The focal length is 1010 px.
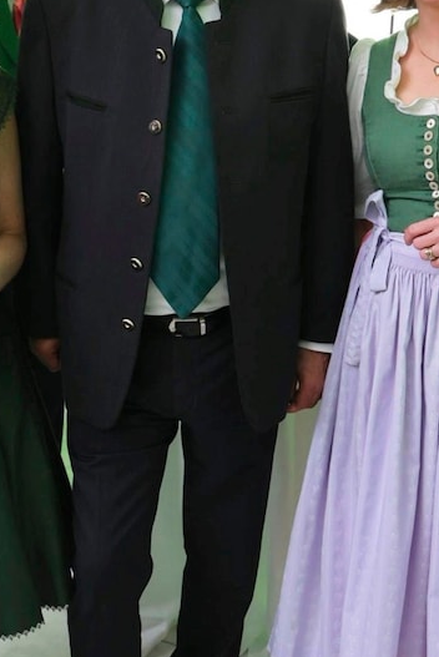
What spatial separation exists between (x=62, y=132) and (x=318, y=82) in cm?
42

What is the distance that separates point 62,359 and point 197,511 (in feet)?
1.31

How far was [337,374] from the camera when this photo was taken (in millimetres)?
1781

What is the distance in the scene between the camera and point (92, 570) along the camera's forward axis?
1751 millimetres

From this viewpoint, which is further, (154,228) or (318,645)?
(318,645)

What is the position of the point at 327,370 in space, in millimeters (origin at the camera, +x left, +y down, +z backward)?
(-192, 76, -1853)

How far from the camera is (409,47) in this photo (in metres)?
1.70

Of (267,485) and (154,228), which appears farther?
(267,485)

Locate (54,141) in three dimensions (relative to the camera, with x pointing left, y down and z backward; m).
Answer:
(0.27, -0.31, -1.64)

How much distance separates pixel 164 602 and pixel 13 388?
97 cm

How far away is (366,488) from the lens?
1.74 m

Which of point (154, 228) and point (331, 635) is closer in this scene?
point (154, 228)

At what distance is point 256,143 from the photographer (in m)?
1.60

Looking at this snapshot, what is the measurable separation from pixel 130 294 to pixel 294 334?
310 millimetres

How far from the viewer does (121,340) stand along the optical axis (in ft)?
5.36

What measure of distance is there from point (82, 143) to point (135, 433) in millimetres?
504

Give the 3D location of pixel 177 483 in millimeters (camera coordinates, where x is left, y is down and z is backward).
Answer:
(99, 357, -2346)

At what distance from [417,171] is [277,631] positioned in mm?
908

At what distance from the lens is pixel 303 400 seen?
1.88 metres

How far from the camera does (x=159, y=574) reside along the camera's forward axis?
2415mm

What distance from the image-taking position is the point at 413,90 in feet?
5.41
